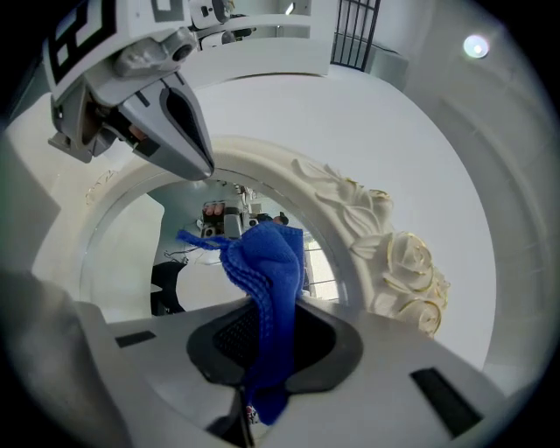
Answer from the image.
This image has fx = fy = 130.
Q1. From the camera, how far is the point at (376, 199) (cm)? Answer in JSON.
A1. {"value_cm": 9.7}

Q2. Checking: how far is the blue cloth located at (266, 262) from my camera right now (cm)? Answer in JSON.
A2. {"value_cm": 9.1}

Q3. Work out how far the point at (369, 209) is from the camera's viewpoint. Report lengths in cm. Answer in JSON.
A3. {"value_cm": 10.1}

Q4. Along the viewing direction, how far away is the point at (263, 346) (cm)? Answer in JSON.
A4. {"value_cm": 6.9}

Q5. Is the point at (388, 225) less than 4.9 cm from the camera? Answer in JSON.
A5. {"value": false}

